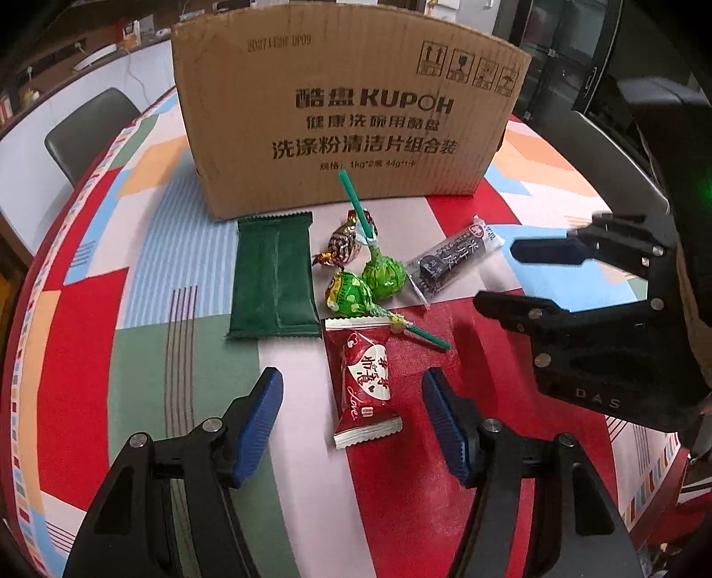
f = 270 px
From the lens, the red heart-printed candy packet at (365,383) is about 12.0 cm away.
Measured from the camera, the green wafer packet at (274,284) is 15.3 cm away.
The camera sees the spot at (543,168) at a depth of 31.1 cm.
The range from the camera to the spot at (378,182) is 19.2 cm.
Between the KUPOH cardboard box at (346,111) and the patchwork tablecloth at (134,249), the one that lies farther from the camera is the patchwork tablecloth.
The depth of the foil-wrapped chocolate at (341,247) is 16.4 cm.
